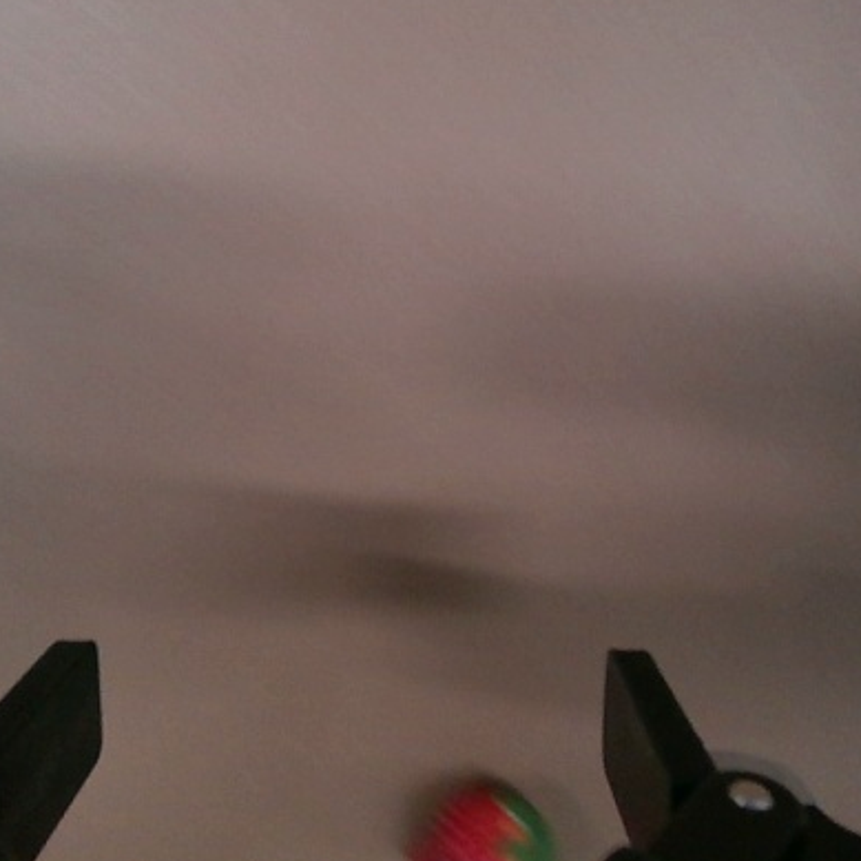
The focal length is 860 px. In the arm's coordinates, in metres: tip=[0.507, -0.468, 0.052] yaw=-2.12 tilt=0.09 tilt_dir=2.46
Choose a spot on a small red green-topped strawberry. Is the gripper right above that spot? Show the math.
Small red green-topped strawberry: at (485, 844)
Where the gripper would land: (370, 569)
Error right in the picture ≈ 0.029 m
Error up in the picture ≈ -0.075 m
Picture right, in the arm's axes = (cos(yaw), sin(yaw)) = (cos(-2.12), sin(-2.12)) = (-0.522, -0.853)
Picture up, in the arm's axes = (-sin(yaw), cos(yaw)) = (0.853, -0.522)
Move = error right × picture right + error up × picture up = 0.029 × (-0.522, -0.853) + (-0.075) × (0.853, -0.522) = (-0.079, 0.014) m
New position = tip + move = (0.507, -0.468) + (-0.079, 0.014) = (0.428, -0.454) m
Distance to move = √((-0.079)² + 0.014²) = 0.080 m
Lined up (within 0.02 m)? 0.080 ≥ 0.02, so no
